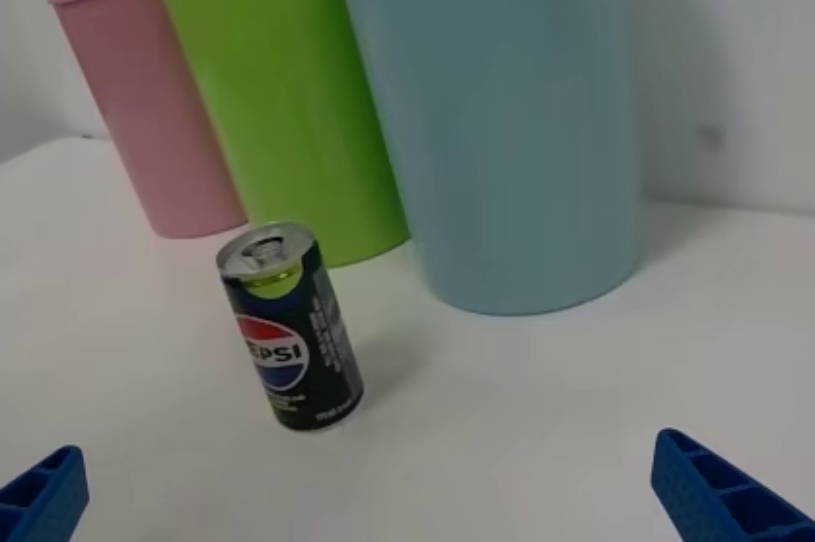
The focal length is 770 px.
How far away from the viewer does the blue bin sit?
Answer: That's 40.3 centimeters.
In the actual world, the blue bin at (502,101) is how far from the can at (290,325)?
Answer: Around 16.0 centimeters.
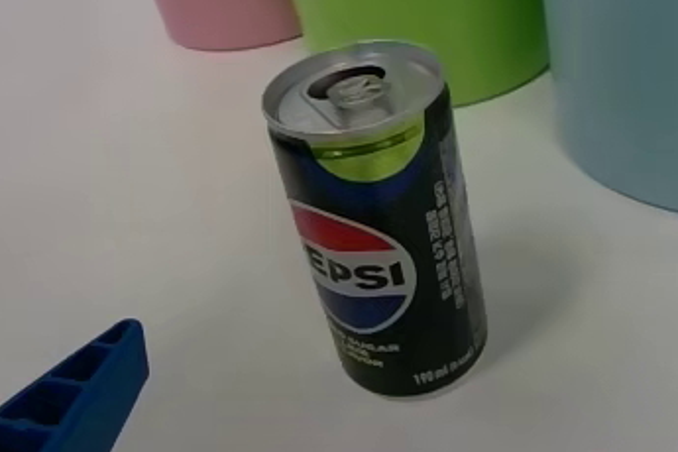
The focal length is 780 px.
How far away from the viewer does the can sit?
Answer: That's 20.8 centimeters.
